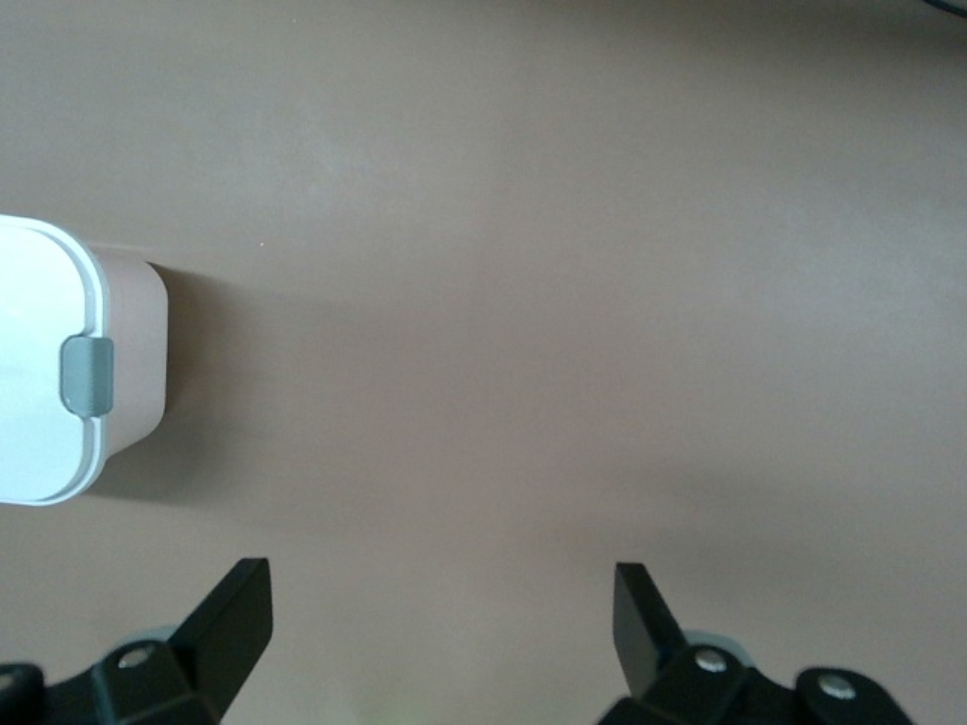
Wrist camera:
How far should the end effector advance along its axis to be level with the lid, in cm? Return JSON. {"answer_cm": 30.3}
Is the lid sitting left or right of the fingertips? Return JSON. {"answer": "left"}
Up or down, and how much, to bring the fingers in line with the lid in the wrist camera picture, in cm? Return JSON. Positive means down. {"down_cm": -4.0}
